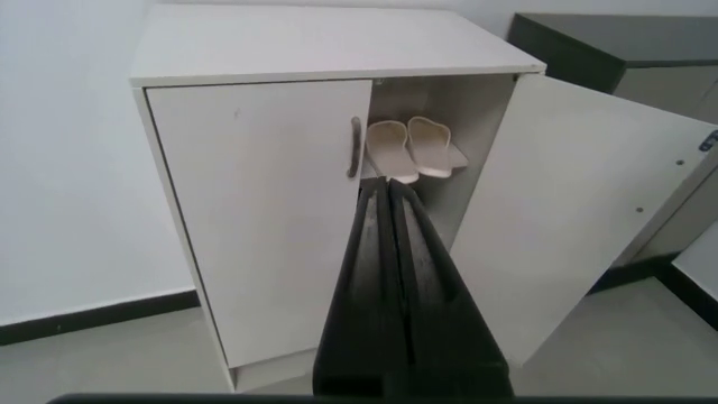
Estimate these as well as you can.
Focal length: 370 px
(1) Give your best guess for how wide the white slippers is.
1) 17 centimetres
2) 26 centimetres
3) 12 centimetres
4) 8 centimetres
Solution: 4
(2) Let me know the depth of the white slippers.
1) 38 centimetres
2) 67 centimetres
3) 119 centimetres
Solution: 2
